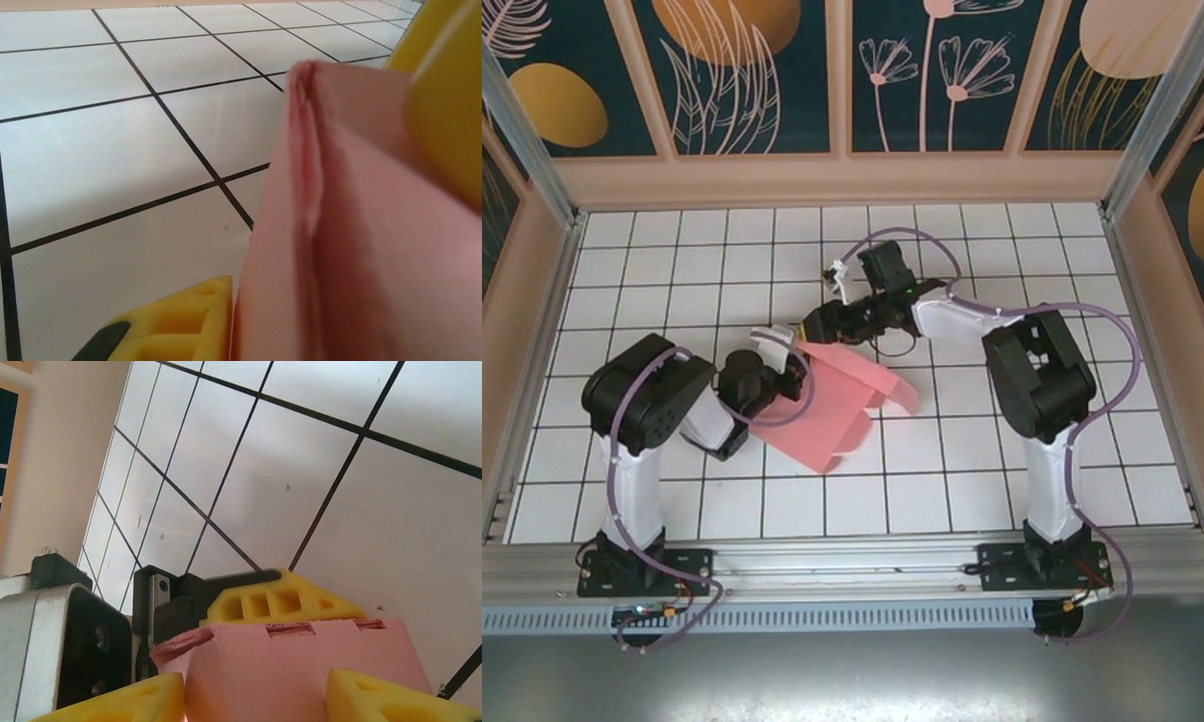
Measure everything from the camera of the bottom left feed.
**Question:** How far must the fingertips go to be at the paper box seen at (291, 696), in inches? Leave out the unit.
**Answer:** 0.4

